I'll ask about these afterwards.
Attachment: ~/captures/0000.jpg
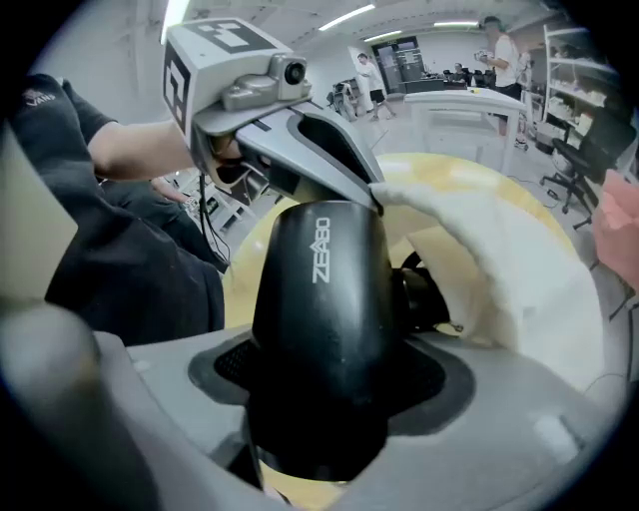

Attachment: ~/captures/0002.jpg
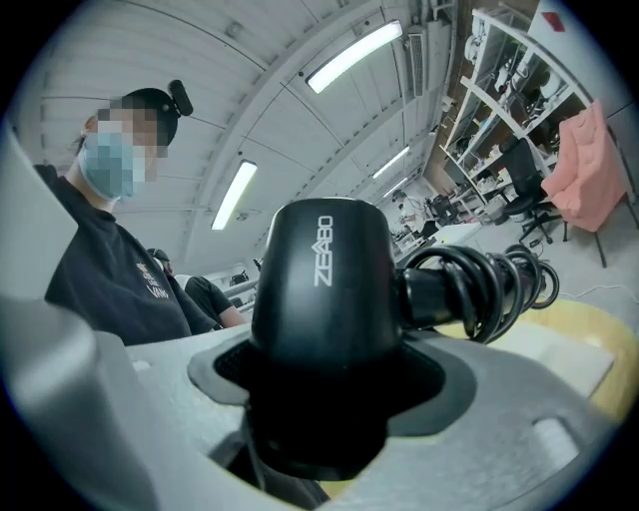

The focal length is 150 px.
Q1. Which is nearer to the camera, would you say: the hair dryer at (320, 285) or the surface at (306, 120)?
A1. hair dryer at (320, 285)

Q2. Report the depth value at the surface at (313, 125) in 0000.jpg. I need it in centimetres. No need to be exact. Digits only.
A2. 10

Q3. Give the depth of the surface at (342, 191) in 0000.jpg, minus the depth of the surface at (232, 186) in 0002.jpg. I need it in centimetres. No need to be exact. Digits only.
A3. -155

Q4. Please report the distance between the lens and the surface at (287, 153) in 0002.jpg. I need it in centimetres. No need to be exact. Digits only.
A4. 217

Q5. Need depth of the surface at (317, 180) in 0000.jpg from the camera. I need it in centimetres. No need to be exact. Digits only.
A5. 9

